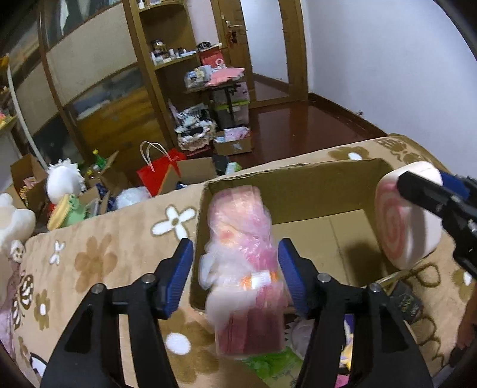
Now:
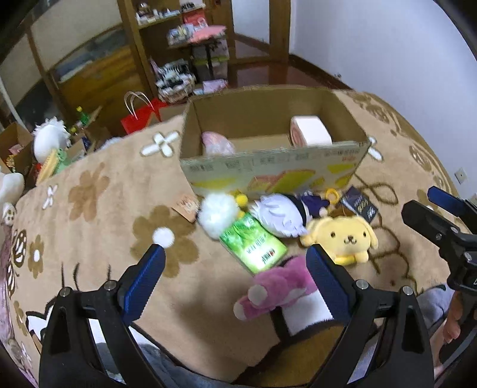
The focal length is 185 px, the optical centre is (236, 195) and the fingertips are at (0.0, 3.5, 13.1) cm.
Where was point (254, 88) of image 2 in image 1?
[291, 167]
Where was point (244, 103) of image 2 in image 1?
[277, 187]
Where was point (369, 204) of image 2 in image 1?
[414, 301]
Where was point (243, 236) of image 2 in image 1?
[270, 362]
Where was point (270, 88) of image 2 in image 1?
[311, 166]
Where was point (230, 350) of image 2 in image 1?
out of view
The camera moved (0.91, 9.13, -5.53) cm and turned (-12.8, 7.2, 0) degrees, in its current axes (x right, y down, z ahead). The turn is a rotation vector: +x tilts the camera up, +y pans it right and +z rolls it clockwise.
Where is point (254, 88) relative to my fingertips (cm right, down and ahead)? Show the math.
Same point in image 1: (291, 167)
Lens distortion: too large to triangulate
Estimated depth ≈ 25.7 cm
Right of the camera ≈ 2.9 cm
Down from the camera ≈ -16.9 cm
Offset = (right, down, depth) − fingertips = (2.9, -16.9, 25.7) − (0.0, 3.5, 13.1) = (2.9, -20.4, 12.6) cm
Would closing now pinch that exact spot? no
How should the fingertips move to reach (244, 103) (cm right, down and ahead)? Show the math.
Same point in image 1: (277, 187)
Lens distortion: too large to triangulate
Estimated depth ≈ 28.0 cm
Right of the camera ≈ 1.3 cm
Down from the camera ≈ -15.2 cm
Offset = (right, down, depth) − fingertips = (1.3, -15.2, 28.0) − (0.0, 3.5, 13.1) = (1.3, -18.7, 14.9) cm
Would closing now pinch that exact spot? no
